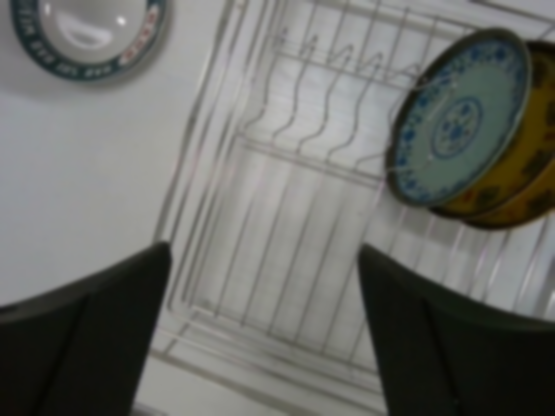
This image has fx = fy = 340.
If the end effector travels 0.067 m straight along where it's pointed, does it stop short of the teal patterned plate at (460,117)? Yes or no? yes
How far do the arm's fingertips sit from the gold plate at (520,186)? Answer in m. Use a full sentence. Distance from the claw tips to the gold plate at (520,186) is estimated at 0.20 m.
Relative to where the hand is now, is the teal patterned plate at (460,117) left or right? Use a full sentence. With respect to the fingers, the teal patterned plate at (460,117) is located on the right.
